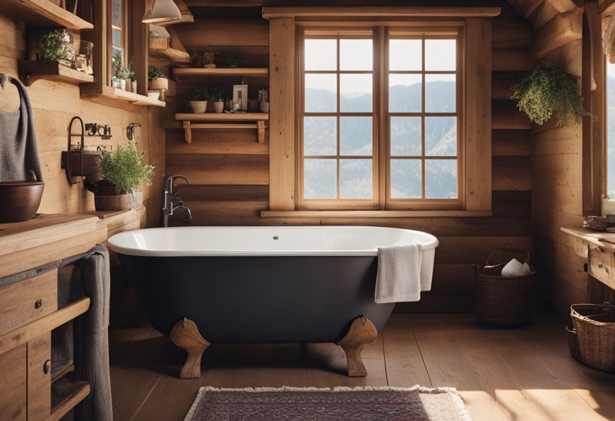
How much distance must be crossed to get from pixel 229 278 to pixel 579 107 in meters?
2.41

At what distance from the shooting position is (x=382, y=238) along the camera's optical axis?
4.26 meters

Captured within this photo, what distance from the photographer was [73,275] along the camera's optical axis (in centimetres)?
250

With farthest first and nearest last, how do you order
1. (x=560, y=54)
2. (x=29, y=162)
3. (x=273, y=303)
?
(x=560, y=54)
(x=273, y=303)
(x=29, y=162)

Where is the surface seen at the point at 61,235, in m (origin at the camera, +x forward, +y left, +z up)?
(2.36, 0.90, -0.09)

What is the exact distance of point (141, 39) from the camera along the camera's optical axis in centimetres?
425

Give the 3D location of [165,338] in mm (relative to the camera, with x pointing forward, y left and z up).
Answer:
(4156, 913, -820)

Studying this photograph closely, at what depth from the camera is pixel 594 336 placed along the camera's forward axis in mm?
3319

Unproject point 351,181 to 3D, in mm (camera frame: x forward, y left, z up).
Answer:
(4917, -346, 232)

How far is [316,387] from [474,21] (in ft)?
9.87

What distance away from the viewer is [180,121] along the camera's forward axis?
192 inches

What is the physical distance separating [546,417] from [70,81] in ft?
9.47

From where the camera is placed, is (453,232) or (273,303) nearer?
(273,303)

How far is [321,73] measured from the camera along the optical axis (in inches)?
192

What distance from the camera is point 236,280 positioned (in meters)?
3.37

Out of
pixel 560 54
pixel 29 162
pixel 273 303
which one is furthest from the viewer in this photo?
pixel 560 54

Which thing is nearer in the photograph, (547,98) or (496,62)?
(547,98)

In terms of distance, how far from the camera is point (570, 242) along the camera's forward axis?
4082mm

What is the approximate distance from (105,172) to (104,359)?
1347 millimetres

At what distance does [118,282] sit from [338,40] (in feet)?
7.95

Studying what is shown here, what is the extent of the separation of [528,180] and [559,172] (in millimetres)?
549

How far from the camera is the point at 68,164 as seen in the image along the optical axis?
351 cm

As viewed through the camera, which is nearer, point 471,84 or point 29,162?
point 29,162
